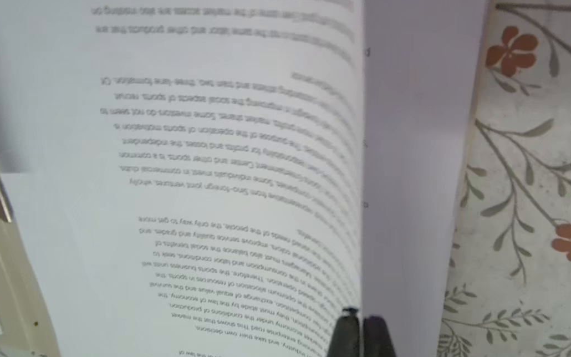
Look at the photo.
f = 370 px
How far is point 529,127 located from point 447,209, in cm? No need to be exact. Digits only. 4
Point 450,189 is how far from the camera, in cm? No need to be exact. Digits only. 14
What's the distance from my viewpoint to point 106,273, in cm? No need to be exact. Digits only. 23
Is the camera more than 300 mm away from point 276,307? No
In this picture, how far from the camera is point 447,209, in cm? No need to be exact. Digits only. 14
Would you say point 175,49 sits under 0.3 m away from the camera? Yes
